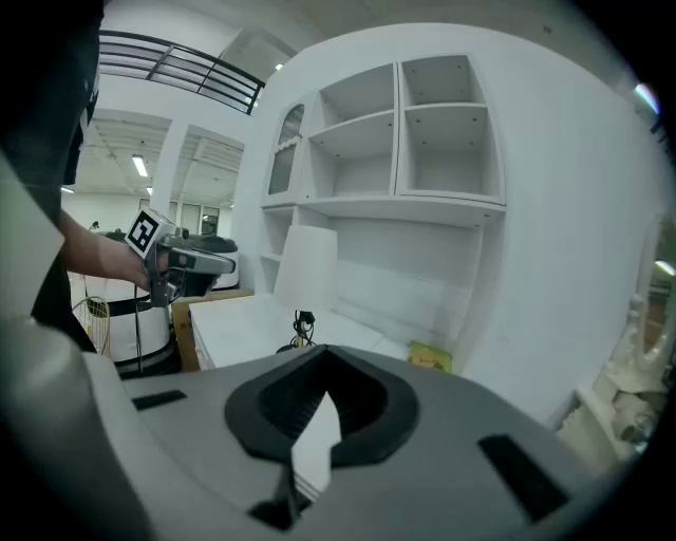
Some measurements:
The z-distance from the camera to the lamp near [307, 271] is 32.5 cm.
Of the surface at [380, 204] and the surface at [398, 281], the one farther from the camera is the surface at [398, 281].
The distance of the surface at [267, 189] from the lamp near [307, 271] is about 68.0 cm.
Measured from the camera, the surface at [244, 304] sits behind the surface at [416, 169] by 15.0 cm.
From the viewpoint of this photo, the surface at [255, 339] is 48.5 cm away.
From the lens, the surface at [267, 189] is about 75.8 cm away.
